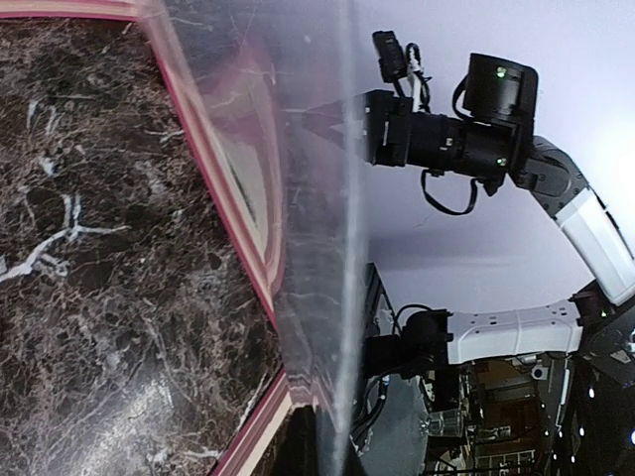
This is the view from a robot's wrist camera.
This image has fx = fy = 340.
Input: What's the distance from my viewpoint to the spot at [233, 433]? (Unit: mm)
Output: 264
Input: Distance from camera: which is greater, the spot at [48, 347] or the spot at [61, 243]?
Output: spot at [61, 243]
Input: From where this photo was taken, how far away is the spot at [571, 222]? (Unit: mm)
Output: 285
Input: Any idea how far the spot at [157, 140] is from the spot at [61, 243]? (Unit: mm)
Output: 131
Input: How far is the spot at [495, 114] from where the picture was taken? (Unit: mm)
Output: 270
Input: Estimate how far from the lens the spot at [563, 165] is. (Unit: mm)
Output: 261
